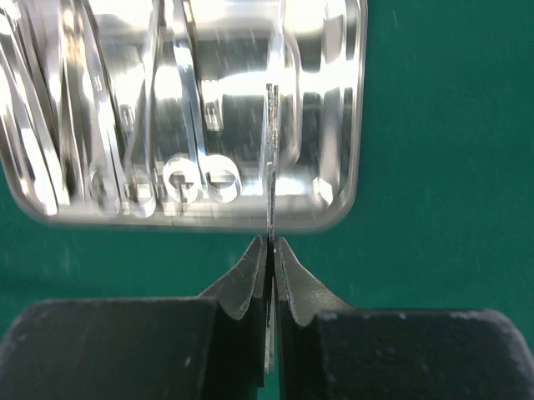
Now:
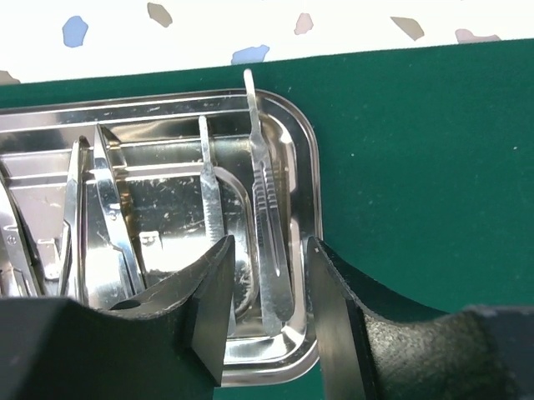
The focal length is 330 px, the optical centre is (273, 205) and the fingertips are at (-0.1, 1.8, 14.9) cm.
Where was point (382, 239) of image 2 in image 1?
[412, 102]
